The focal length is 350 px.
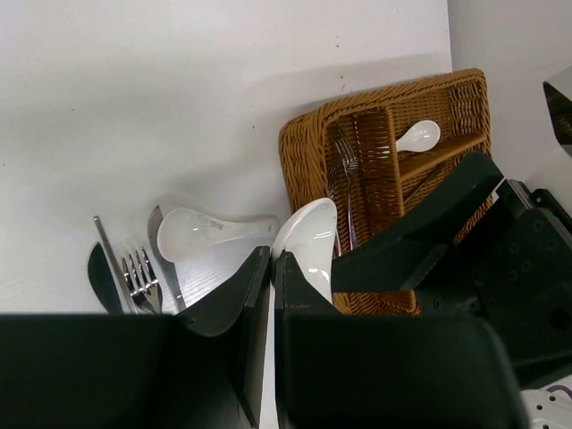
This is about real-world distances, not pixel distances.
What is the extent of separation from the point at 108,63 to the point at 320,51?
224mm

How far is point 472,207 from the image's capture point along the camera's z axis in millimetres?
174

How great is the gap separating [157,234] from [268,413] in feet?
0.80

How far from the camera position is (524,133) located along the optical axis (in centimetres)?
60.6

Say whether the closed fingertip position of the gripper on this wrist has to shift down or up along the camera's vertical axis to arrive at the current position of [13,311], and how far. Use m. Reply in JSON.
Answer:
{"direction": "down", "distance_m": 0.044}

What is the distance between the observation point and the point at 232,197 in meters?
0.33

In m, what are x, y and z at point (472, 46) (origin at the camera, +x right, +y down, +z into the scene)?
(0.330, -0.302, 0.614)

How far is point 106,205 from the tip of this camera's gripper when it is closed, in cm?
16.5

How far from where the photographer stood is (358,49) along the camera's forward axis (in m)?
0.42

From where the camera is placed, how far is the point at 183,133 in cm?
28.8

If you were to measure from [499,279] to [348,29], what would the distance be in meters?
0.35

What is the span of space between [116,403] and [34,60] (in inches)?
10.47

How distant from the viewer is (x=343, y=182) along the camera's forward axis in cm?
40.8

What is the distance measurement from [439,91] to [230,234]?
1.362 feet

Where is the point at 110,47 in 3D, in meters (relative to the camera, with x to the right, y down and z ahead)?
(-0.125, -0.121, 0.247)

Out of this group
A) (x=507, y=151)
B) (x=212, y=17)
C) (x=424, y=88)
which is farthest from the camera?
(x=507, y=151)

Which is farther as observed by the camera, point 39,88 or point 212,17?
point 212,17

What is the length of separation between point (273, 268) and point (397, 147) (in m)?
0.38

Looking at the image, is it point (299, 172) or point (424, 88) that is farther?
point (424, 88)

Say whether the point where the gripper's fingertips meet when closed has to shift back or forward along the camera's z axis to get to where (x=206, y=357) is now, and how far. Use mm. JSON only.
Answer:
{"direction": "back", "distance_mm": 102}

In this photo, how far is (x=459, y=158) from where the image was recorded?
1.916 feet

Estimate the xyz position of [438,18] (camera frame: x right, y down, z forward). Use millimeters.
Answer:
(238, -312, 543)

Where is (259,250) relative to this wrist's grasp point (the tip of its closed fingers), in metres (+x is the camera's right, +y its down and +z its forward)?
(-0.005, -0.003, -0.008)

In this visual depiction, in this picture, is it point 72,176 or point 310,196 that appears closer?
point 72,176

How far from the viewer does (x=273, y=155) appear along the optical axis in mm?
352

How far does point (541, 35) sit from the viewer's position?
1.776ft

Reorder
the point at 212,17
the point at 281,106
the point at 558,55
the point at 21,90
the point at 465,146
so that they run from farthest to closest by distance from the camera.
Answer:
1. the point at 558,55
2. the point at 465,146
3. the point at 281,106
4. the point at 212,17
5. the point at 21,90
